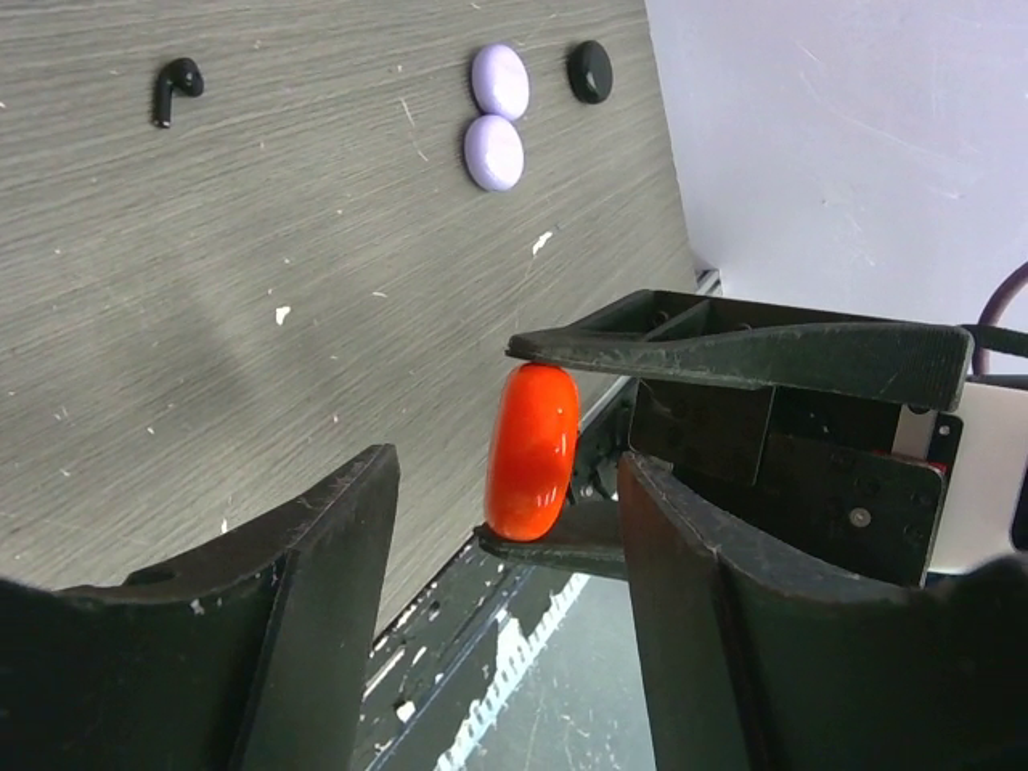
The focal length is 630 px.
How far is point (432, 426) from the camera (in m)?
0.40
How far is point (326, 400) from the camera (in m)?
0.34
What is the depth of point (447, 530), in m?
0.41
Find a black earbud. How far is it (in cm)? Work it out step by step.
Location: (180, 73)
Edges: (152, 110), (196, 66)
Size in the image = sqrt((196 - 152)^2 + (110 - 66)^2) = 62 px
Actual size: about 2.7 cm
Distance from the camera = focal length * actual size / size in the image = 630 * 2.7 / 62 = 27.4 cm
